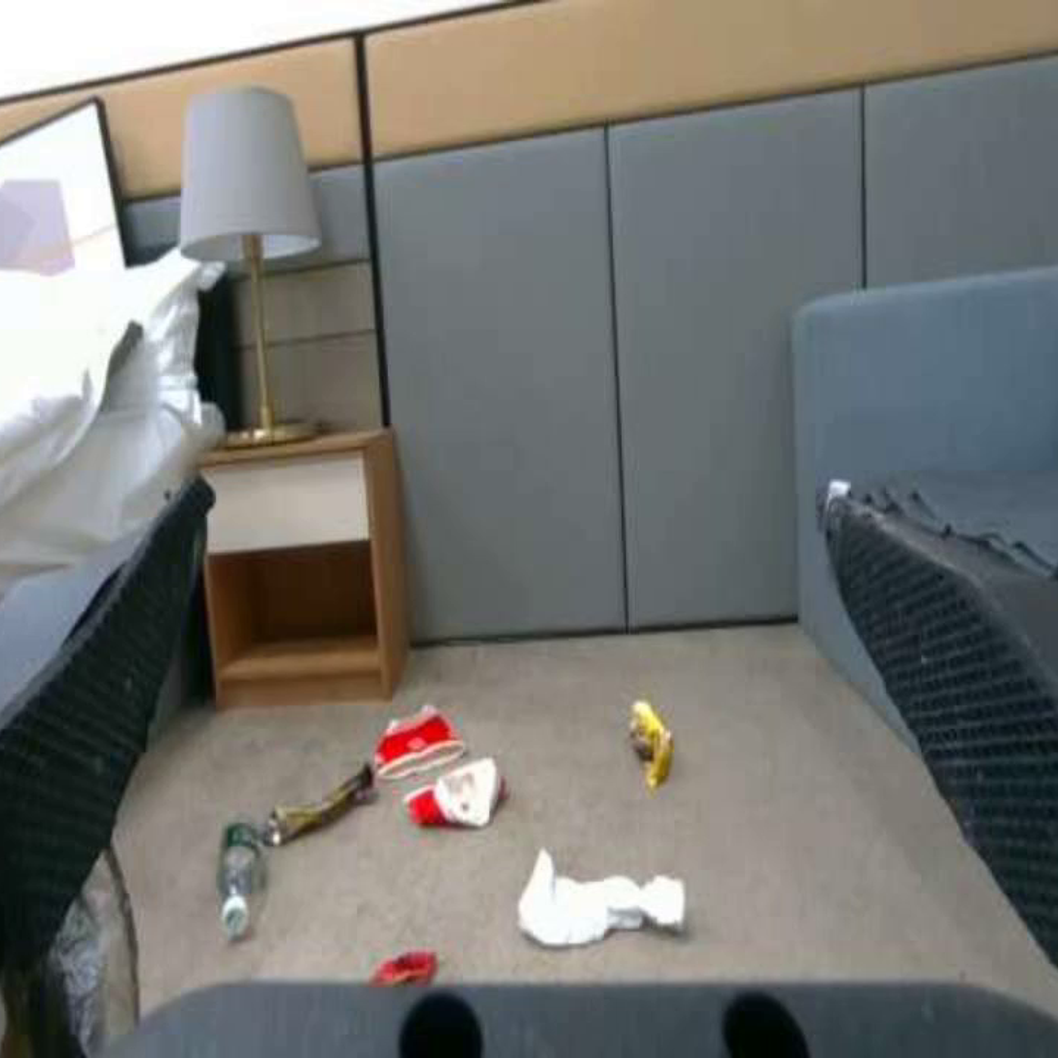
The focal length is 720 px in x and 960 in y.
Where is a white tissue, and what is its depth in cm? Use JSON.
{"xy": [563, 913], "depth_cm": 84.0}
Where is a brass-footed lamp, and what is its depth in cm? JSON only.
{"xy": [244, 200], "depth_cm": 146.3}
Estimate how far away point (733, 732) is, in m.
1.23
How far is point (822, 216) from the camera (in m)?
1.59
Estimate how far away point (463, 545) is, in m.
1.78
